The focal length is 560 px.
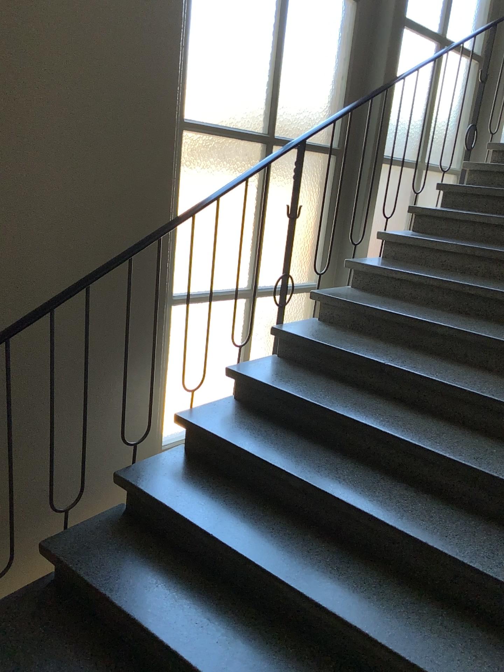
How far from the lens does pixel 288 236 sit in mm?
2717

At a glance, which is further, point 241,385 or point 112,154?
point 241,385

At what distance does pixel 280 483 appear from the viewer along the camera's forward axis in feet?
6.90

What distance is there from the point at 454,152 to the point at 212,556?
3337mm

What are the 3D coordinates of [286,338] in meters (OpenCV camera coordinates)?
(0.17, 0.05, 2.77)

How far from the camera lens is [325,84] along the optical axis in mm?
3379

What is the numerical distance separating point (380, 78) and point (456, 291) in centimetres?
150

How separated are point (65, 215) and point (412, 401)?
1.61 meters

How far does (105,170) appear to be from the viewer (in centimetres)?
224

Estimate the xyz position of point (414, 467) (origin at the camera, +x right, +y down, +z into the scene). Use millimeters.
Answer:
(610, 516, 2078)

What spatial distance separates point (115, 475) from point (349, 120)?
2148 mm

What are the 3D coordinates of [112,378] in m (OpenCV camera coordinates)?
(-0.63, 0.22, 2.53)

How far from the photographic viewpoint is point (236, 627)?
5.62 ft

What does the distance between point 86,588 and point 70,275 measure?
116 centimetres

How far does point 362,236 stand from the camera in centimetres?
376

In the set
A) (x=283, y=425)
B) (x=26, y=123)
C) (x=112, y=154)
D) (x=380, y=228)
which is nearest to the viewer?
(x=26, y=123)

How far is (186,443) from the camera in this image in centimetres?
242

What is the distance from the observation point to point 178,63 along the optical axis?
7.77 ft

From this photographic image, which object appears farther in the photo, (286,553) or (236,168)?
(236,168)

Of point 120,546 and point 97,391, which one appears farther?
point 97,391

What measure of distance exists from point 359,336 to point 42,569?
181 cm

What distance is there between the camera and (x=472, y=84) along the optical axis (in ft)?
12.8

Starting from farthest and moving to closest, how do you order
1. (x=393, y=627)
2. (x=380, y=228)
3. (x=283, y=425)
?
(x=380, y=228) → (x=283, y=425) → (x=393, y=627)
